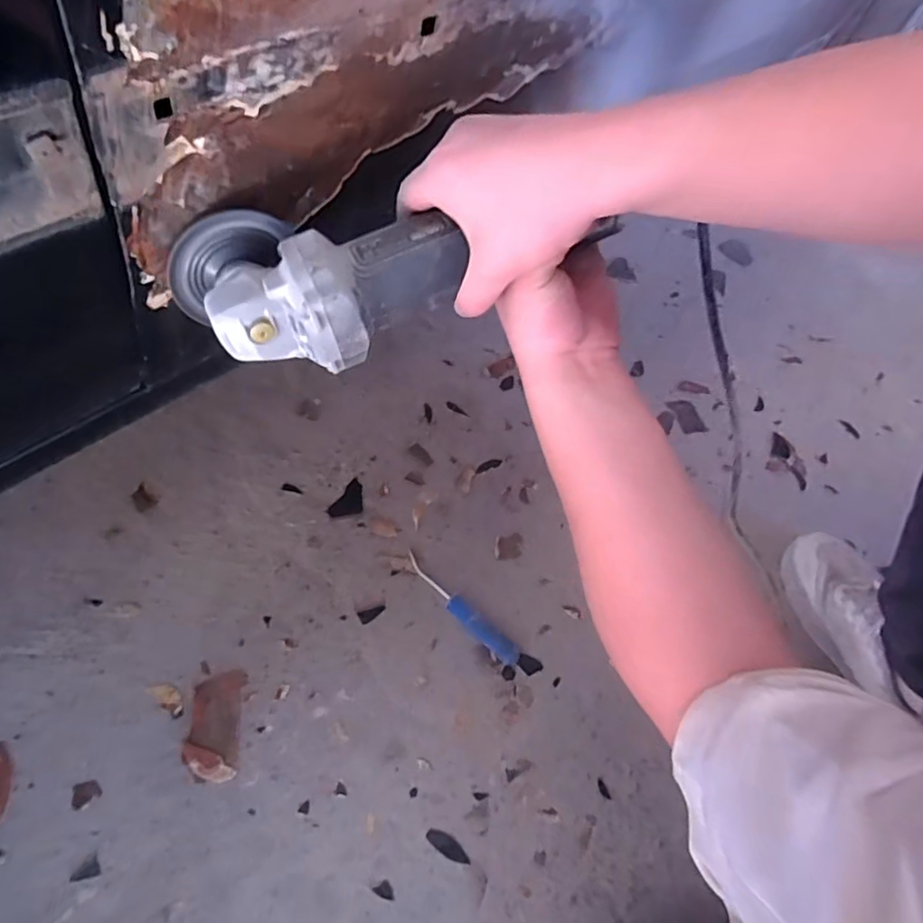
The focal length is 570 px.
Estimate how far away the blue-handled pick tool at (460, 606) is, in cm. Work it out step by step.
Edges: (410, 563), (519, 660)
True size across the line of sight ≈ 17.8 cm
Size in pixels = √((519 - 410)² + (660 - 563)²) = 146 px
Distance from the camera = focal length · true size / size in pixels = 570 · 17.8 / 146 = 69.5 cm
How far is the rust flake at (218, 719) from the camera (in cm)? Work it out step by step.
Edges: (226, 670), (214, 783)
True size across the line of sight ≈ 12.5 cm
Size in pixels = √((226 - 214)² + (783 - 670)²) = 114 px
Distance from the camera = focal length · true size / size in pixels = 570 · 12.5 / 114 = 62.5 cm
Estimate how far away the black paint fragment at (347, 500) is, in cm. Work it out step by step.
Edges: (361, 483), (331, 518)
True size across the line of sight ≈ 6.3 cm
Size in pixels = √((361 - 331)² + (518 - 483)²) = 46 px
Distance from the camera = focal length · true size / size in pixels = 570 · 6.3 / 46 = 78.1 cm
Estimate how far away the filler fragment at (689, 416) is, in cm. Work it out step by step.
Edges: (665, 403), (707, 429)
True size across the line of sight ≈ 7.6 cm
Size in pixels = √((707 - 665)² + (429 - 403)²) = 49 px
Distance from the camera = focal length · true size / size in pixels = 570 · 7.6 / 49 = 88.4 cm
